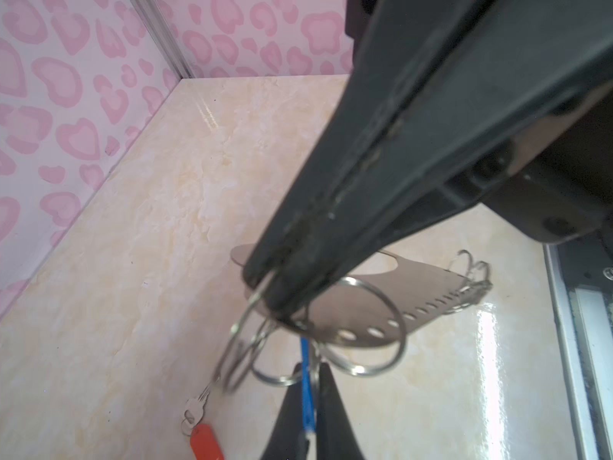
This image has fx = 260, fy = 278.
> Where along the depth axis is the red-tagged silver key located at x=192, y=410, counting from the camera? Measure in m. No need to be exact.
0.28 meters
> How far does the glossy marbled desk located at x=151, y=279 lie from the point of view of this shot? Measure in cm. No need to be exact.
37 centimeters
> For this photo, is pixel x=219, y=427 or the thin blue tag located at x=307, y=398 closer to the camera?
the thin blue tag located at x=307, y=398
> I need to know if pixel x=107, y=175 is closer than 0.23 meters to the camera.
no
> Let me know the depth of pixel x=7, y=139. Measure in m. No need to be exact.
0.40 meters
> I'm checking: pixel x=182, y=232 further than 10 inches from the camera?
yes
